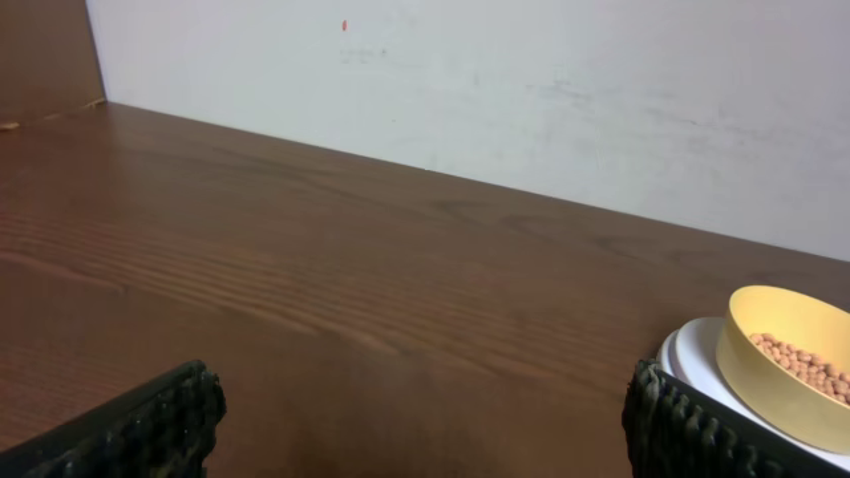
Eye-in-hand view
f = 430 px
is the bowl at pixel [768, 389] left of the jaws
no
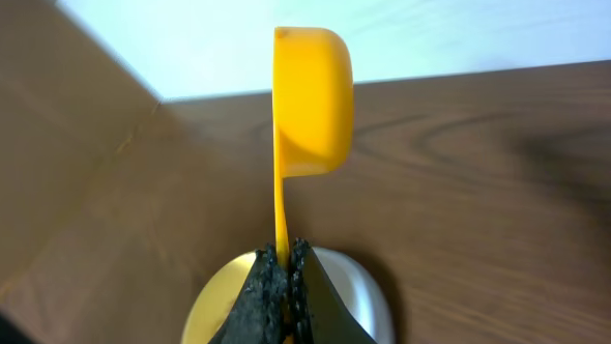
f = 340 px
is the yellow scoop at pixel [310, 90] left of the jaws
no
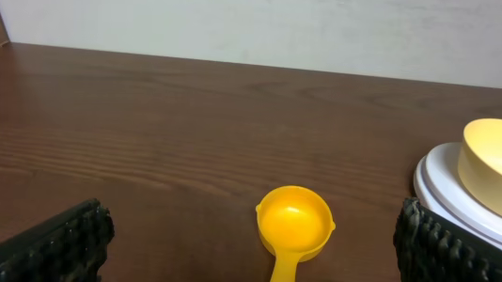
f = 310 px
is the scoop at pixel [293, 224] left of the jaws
no
